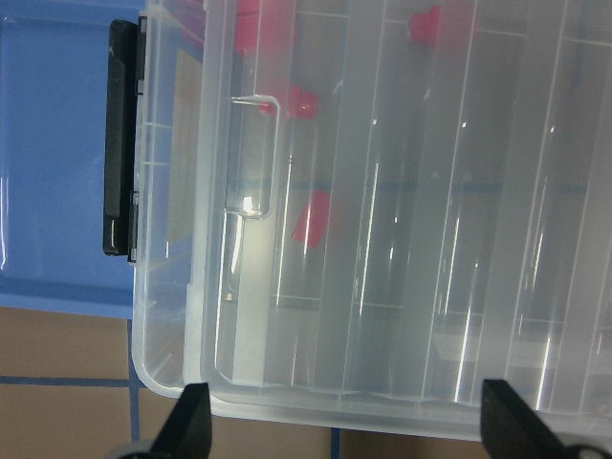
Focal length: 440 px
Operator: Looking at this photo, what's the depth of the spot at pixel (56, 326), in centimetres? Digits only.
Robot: 50.8
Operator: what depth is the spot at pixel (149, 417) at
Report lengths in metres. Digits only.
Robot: 0.525
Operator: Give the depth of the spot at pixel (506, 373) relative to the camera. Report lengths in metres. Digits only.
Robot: 0.308
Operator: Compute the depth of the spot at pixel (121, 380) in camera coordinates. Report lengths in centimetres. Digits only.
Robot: 51.8
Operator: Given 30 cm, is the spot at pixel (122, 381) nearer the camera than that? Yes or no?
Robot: no
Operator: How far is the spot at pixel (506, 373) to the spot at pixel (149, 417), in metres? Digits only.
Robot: 0.412
